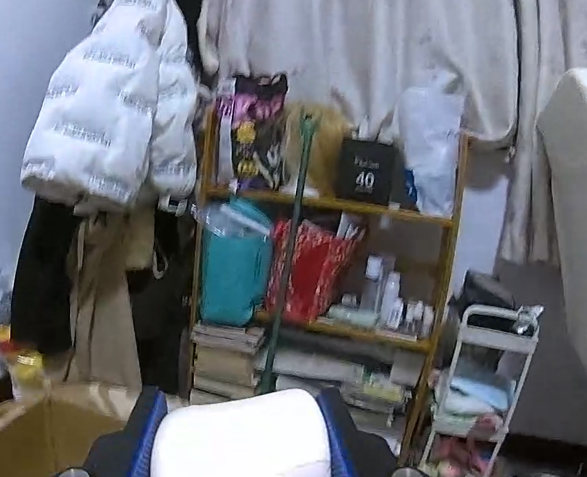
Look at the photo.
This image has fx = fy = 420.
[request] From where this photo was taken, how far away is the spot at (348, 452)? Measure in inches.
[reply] 3.3 inches
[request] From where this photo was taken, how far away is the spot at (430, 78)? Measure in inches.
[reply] 43.8 inches
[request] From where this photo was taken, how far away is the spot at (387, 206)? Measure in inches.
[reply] 42.4 inches
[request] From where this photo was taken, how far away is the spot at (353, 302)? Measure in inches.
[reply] 49.5 inches
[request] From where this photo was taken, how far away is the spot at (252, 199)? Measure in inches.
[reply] 45.5 inches
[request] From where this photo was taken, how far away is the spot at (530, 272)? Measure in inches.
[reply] 46.7 inches
